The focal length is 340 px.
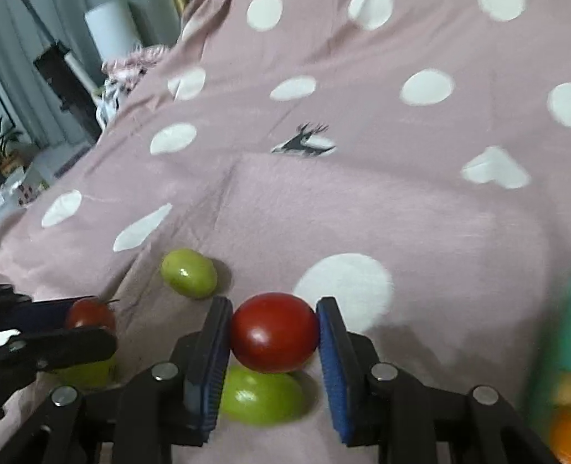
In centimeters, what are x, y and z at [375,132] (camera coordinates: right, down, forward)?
(10.0, -11.0, 35.6)

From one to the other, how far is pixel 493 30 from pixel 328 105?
26.3cm

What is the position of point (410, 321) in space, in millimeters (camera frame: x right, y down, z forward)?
(74, 53, 188)

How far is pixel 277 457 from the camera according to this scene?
15.6 cm

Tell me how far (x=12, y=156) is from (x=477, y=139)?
8.161 ft

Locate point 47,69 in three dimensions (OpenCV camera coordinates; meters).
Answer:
(-0.947, -0.643, 0.995)

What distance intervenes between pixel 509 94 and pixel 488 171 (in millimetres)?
172

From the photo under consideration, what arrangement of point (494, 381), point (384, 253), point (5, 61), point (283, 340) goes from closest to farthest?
point (283, 340)
point (494, 381)
point (384, 253)
point (5, 61)

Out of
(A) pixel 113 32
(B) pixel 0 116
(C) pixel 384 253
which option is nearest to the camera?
(C) pixel 384 253

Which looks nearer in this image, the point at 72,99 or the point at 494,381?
the point at 494,381

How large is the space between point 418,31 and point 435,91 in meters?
0.113

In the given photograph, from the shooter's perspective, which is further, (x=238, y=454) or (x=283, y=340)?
(x=238, y=454)

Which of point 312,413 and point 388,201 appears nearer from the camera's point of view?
point 312,413

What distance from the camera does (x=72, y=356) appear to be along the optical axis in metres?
0.122

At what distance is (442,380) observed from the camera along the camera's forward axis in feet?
0.494

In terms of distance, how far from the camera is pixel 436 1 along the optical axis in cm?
36.8

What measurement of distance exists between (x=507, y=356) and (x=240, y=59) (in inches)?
22.50

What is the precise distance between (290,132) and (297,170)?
120mm

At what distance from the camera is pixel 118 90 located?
0.645 meters

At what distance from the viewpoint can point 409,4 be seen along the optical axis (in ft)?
1.276

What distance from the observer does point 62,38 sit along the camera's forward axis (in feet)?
3.868

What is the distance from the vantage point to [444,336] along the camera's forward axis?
169 millimetres

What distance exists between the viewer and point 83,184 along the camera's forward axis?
42.2 centimetres
